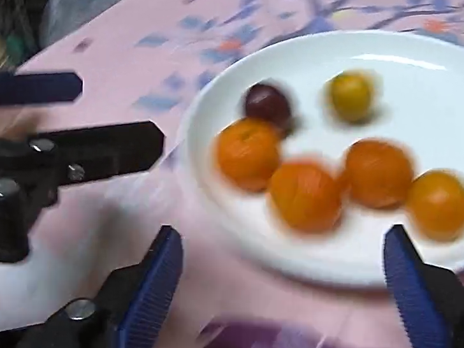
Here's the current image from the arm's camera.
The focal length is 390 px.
Q: Going straight to the big mandarin at <304, 194> from the round orange citrus fruit at <439, 206>, does the wrist move toward the image's right or left side? Return JSON.
A: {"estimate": "left"}
Q: From the camera's view, which side of the round orange citrus fruit at <439, 206> faces away from the big mandarin at <304, 194>, right or left, so a sideways reach there won't hit the big mandarin at <304, 194>? Return JSON.
A: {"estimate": "right"}
